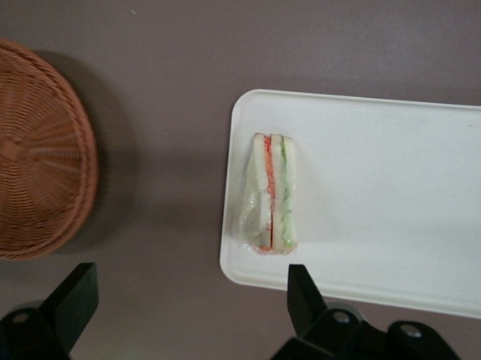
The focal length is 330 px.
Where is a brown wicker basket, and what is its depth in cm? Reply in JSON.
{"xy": [12, 146], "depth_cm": 45.6}
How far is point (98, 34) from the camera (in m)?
0.419
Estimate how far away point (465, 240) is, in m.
0.402
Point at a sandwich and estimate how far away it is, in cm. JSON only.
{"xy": [272, 194], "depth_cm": 37.2}
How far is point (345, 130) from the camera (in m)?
0.396
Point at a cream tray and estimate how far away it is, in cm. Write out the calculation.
Position in the image: (393, 201)
Edge pixels: (351, 299), (367, 99)
Span in the image = sqrt((367 - 351)^2 + (299 - 99)^2) = 201 px
Actual span ≈ 26.6 cm
Depth = focal length * actual span / span in the image = 330 * 26.6 / 201 = 43.7 cm
